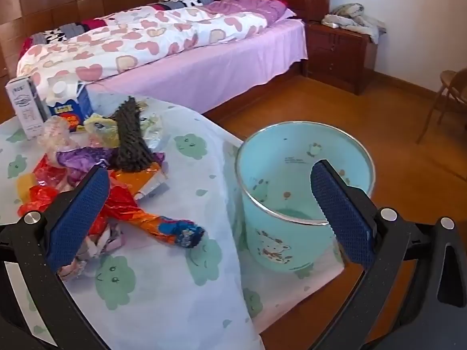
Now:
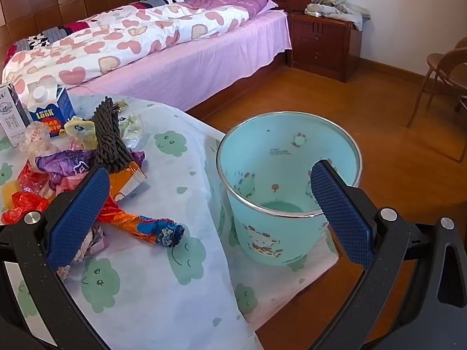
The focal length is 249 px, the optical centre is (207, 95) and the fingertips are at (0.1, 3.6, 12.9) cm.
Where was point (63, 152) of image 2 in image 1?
[84, 149]
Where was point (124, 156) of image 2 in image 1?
[146, 157]
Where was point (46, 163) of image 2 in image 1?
[66, 159]
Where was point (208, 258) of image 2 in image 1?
[224, 260]
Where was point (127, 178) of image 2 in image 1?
[148, 178]
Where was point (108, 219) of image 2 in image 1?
[127, 218]
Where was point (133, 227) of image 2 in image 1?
[153, 226]
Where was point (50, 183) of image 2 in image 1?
[68, 178]
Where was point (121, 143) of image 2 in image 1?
[143, 143]
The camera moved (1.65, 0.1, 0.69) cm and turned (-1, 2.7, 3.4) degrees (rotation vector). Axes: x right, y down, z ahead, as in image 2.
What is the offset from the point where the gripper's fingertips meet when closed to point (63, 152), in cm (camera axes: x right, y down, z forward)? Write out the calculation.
In image 1: (84, 149)
Lens distortion: too large to triangulate
Depth by eye ≈ 26.9 cm
Right of the camera ≈ -18.2 cm
Down from the camera ≈ 7.3 cm
From the fingertips = (right, down, depth) − fingertips = (-18.2, 7.3, 26.9) − (0.1, 3.6, 12.9) = (-18.3, 3.7, 14.0) cm
Between the fingers? no
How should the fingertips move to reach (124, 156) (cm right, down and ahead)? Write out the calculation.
In image 1: (146, 157)
Lens distortion: too large to triangulate
Depth by eye ≈ 27.8 cm
Right of the camera ≈ -10.0 cm
Down from the camera ≈ 7.4 cm
From the fingertips = (right, down, depth) − fingertips = (-10.0, 7.4, 27.8) − (0.1, 3.6, 12.9) = (-10.1, 3.8, 14.9) cm
Between the fingers? no
